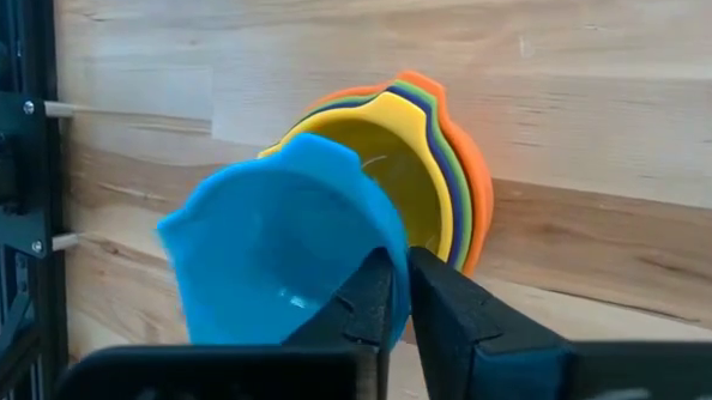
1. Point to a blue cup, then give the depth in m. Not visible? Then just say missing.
(279, 258), 0.119 meters
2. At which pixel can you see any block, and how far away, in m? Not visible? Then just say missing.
missing
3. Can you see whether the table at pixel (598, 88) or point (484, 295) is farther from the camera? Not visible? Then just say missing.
the table at pixel (598, 88)
